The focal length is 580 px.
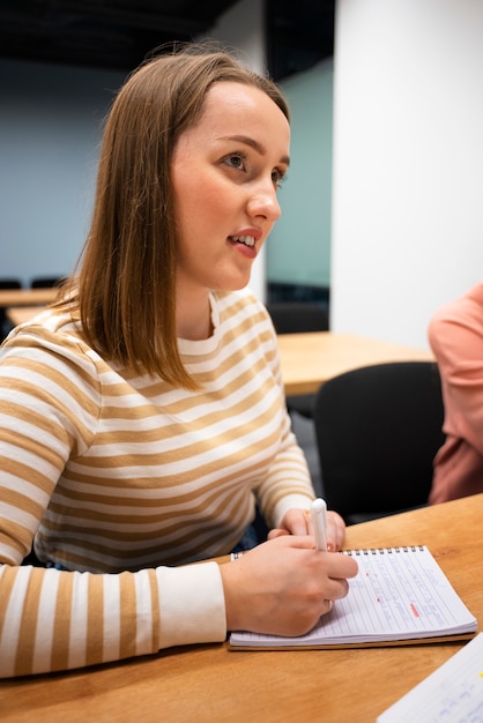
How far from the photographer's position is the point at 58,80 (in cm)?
629

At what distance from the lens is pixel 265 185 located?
85cm

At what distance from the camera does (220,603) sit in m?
0.63

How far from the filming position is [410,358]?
2.10m

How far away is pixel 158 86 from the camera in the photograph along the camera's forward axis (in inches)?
32.5

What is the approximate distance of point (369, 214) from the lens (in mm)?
3482

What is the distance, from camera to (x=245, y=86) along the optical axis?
85 cm

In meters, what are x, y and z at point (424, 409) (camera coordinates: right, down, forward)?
(0.46, 0.12, 1.46)

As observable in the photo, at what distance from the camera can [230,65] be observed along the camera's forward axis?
87cm

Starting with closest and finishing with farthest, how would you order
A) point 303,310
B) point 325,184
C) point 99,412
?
1. point 99,412
2. point 303,310
3. point 325,184

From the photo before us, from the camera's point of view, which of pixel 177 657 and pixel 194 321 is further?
pixel 194 321

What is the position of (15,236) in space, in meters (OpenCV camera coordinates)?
(-2.48, -1.38, 6.41)

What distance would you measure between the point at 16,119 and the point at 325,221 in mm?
4020

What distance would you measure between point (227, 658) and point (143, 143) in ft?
2.14

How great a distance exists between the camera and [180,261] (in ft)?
2.84

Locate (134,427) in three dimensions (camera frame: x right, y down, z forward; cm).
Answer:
(-15, 9, 80)

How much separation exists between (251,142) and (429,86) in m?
2.73

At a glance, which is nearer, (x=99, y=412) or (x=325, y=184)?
(x=99, y=412)

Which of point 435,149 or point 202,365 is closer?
point 202,365

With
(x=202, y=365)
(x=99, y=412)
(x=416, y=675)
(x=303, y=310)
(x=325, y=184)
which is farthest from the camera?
(x=325, y=184)

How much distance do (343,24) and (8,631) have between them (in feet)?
12.5

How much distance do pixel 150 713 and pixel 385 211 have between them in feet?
10.5

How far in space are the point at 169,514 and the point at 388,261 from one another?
2826 millimetres
